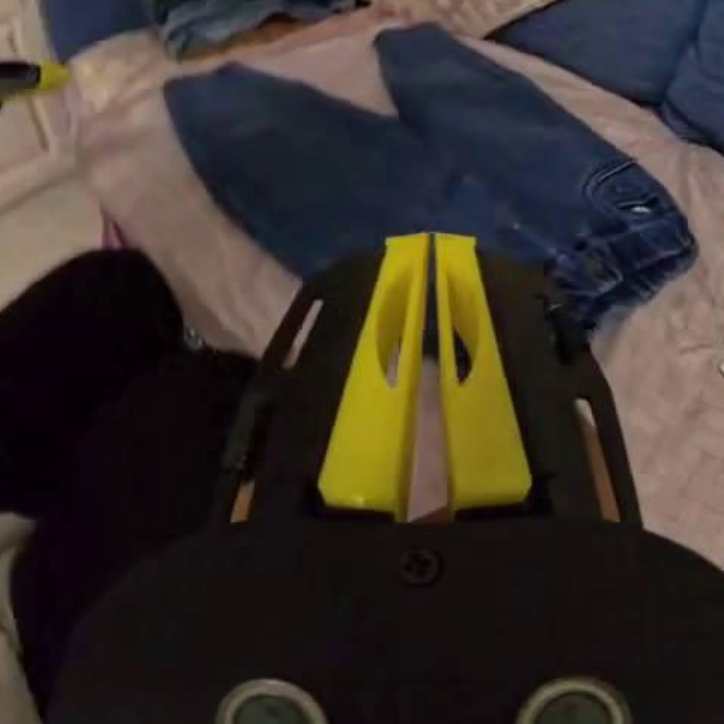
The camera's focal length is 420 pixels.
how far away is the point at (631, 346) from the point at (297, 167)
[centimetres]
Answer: 58.0 centimetres
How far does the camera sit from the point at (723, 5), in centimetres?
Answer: 48.5 centimetres
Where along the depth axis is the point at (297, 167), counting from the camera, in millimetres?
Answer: 651 millimetres
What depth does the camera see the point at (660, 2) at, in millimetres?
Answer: 577 millimetres
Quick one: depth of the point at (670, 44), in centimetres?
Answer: 63.9 centimetres
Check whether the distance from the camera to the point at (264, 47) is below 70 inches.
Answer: Yes
